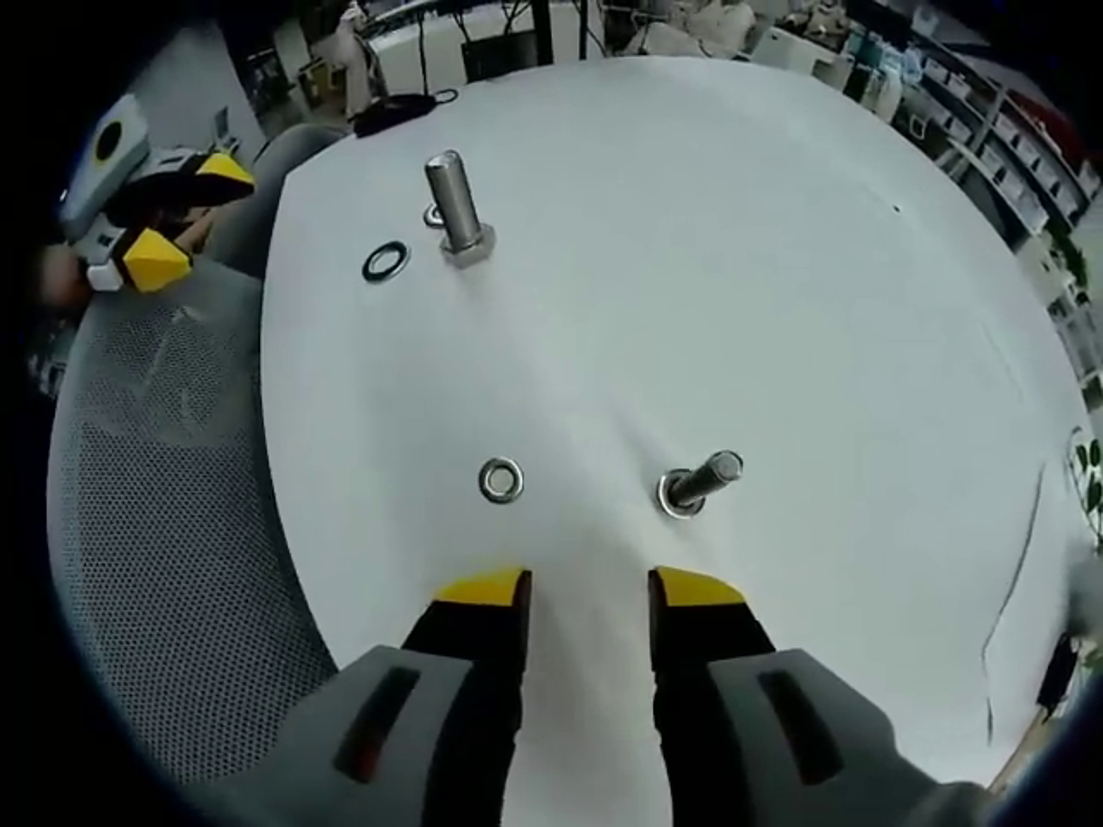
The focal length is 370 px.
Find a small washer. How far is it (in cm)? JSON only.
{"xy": [495, 466], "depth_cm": 15.1}
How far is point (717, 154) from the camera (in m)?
0.242
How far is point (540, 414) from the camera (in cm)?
15.9
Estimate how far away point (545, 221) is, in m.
0.206
